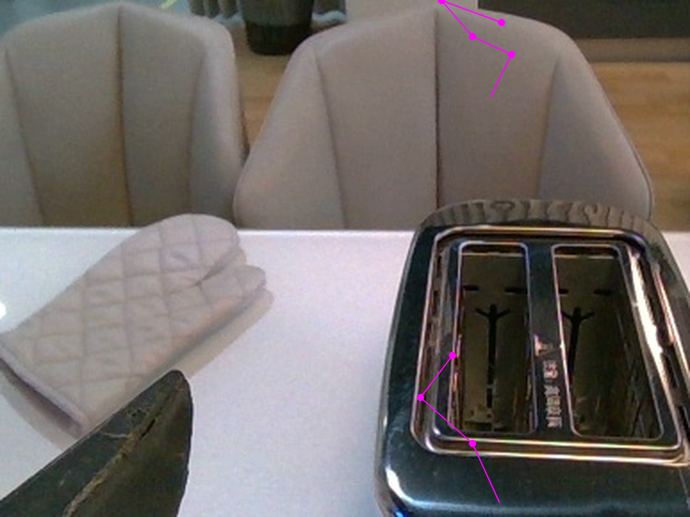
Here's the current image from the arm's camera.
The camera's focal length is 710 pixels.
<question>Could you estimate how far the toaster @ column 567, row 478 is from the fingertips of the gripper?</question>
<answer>19.1 cm</answer>
